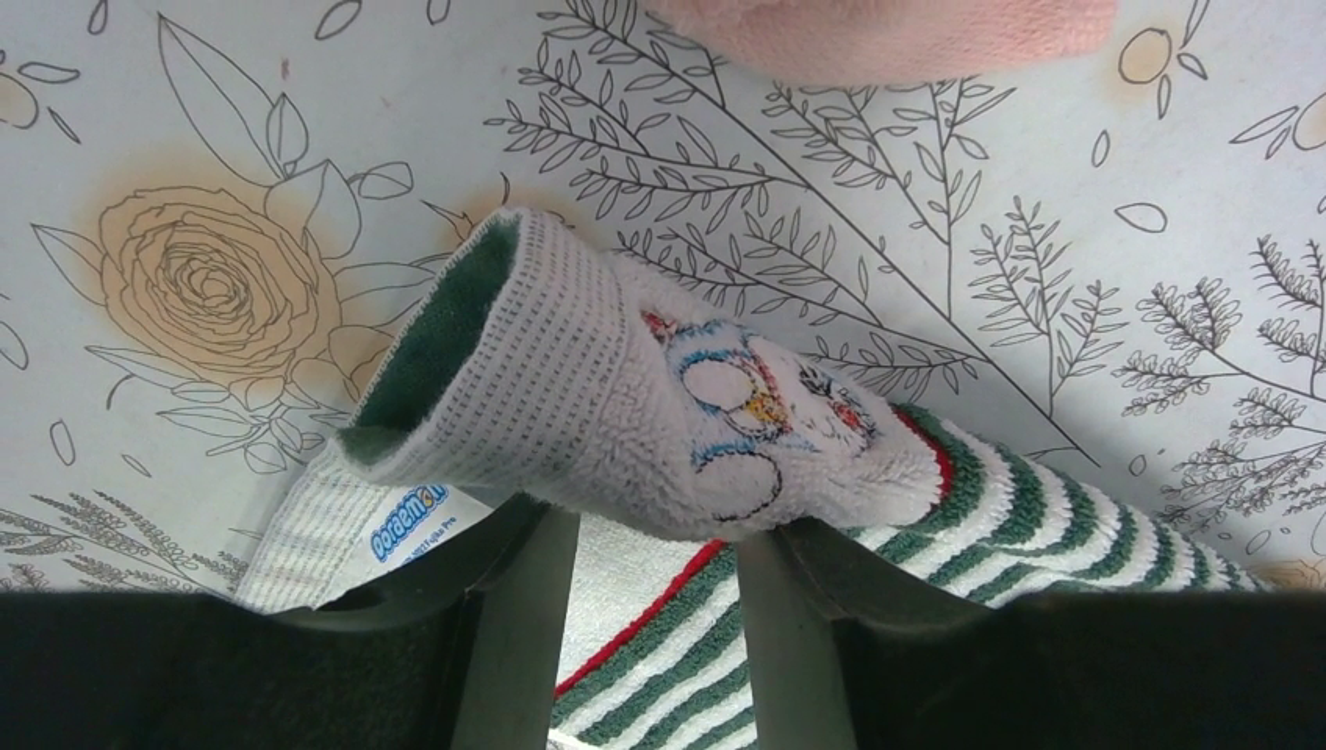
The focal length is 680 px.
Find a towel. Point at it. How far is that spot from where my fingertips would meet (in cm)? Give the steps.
Where the fingertips would meet: pixel (654, 470), depth: about 14.9 cm
Towel: pixel (835, 42), depth: about 9.6 cm
Ahead = object depth - fingertip depth = 9.6 - 14.9 = -5.3 cm
Right of the fingertips: about 2.7 cm
Down from the fingertips: about -6.8 cm
Total distance = sqrt(ahead^2 + right^2 + down^2) = sqrt((-5.3)^2 + 2.7^2 + (-6.8)^2) = 9.0 cm
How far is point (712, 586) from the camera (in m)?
0.167
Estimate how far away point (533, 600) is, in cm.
9.5
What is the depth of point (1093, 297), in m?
0.132
